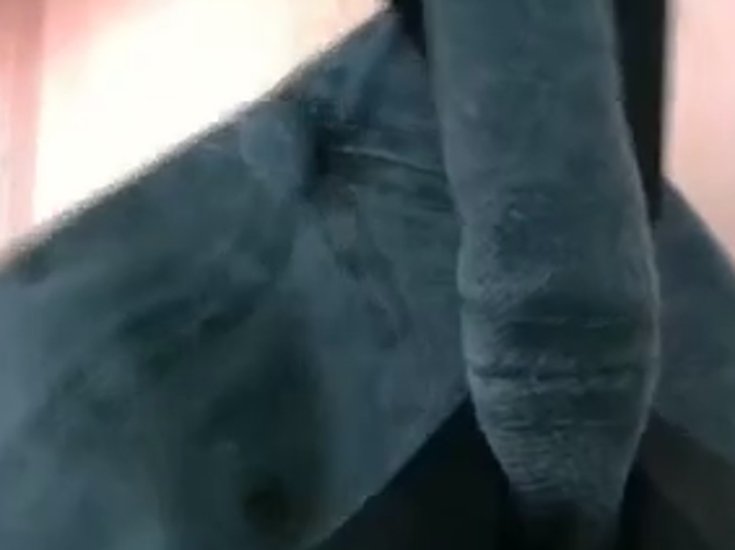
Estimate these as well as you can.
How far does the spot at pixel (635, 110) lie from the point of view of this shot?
11.0 cm
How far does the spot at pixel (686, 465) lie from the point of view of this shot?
7.7 cm
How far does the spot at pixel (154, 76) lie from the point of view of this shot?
29.3 cm
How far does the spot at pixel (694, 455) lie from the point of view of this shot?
7.9 cm
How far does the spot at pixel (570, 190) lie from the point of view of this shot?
8.4 cm
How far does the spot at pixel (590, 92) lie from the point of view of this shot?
8.6 cm
